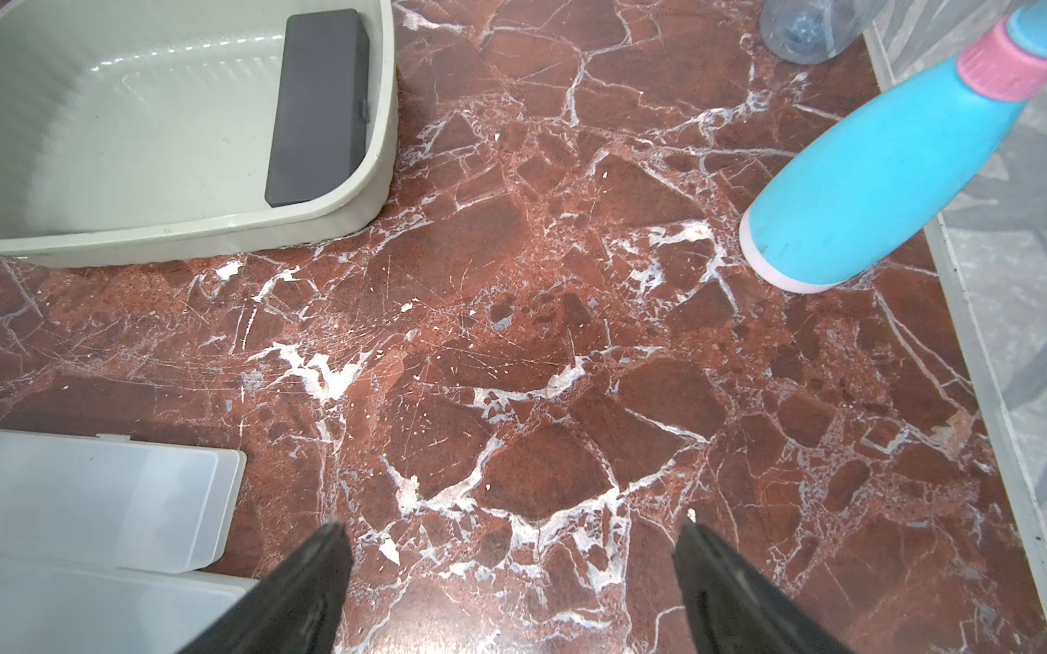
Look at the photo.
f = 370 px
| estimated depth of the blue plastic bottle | 19.7 cm |
